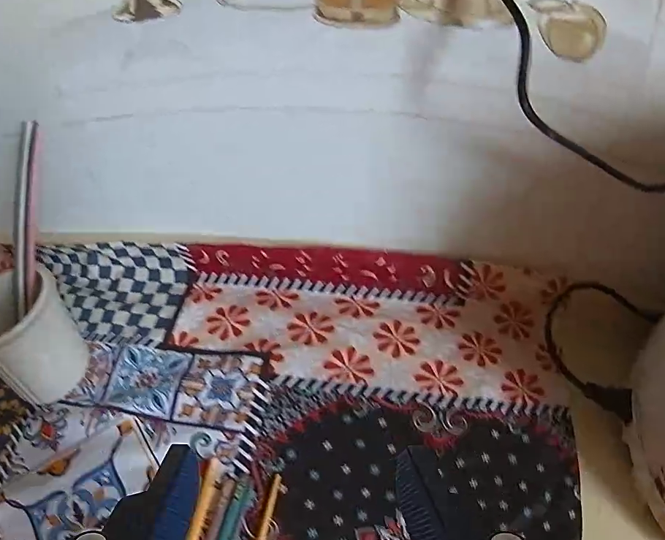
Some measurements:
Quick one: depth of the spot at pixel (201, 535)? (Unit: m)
0.25 meters

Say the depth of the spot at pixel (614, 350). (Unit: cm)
35 centimeters

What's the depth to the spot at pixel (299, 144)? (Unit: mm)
333 millimeters

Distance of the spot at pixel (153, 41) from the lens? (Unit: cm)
28 centimeters

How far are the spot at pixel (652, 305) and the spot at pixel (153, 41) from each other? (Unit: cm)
48 centimeters

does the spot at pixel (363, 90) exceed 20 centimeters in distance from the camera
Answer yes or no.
yes

